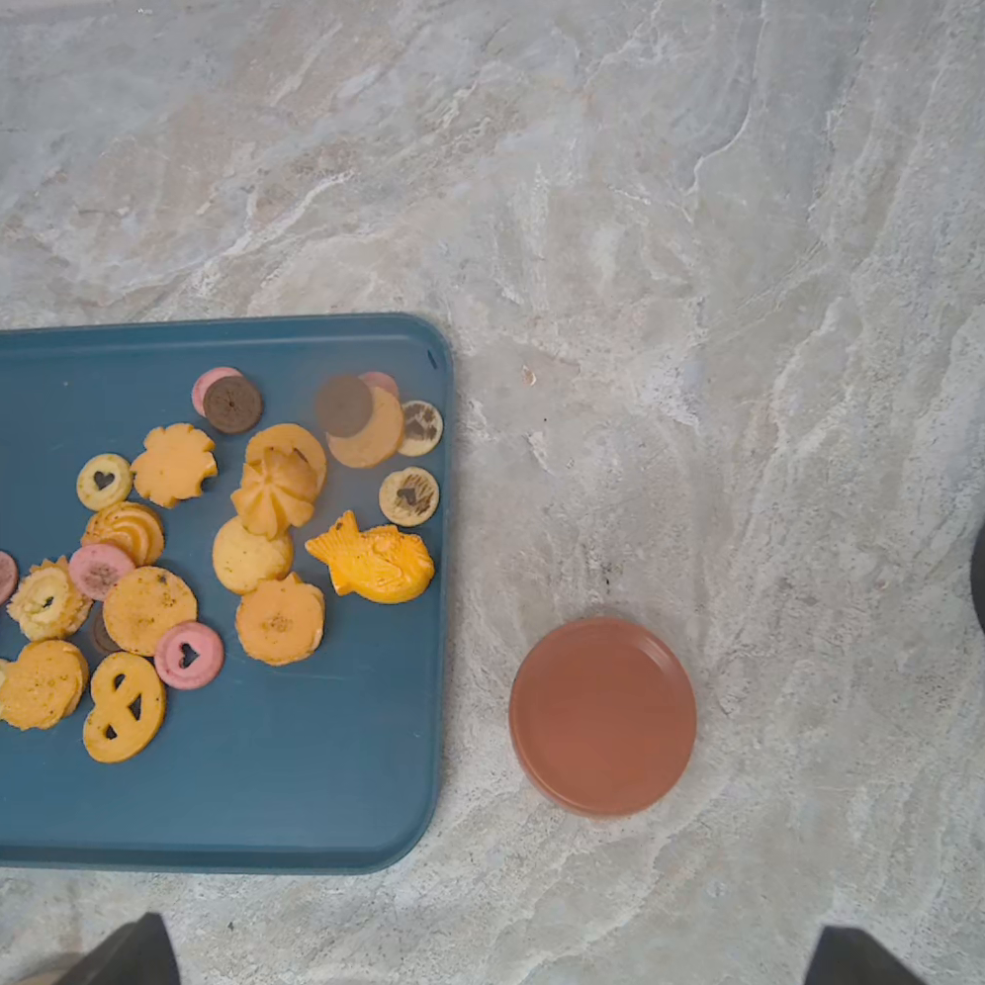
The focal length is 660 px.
- To set a cup down right next to the tray at (283, 776), which side of the image should it go on, right or left?
- left
- If the gripper closed right now aiming at the orange lid, on which side of the gripper, from the camera's view, would the orange lid be left behind, left or right?
- right
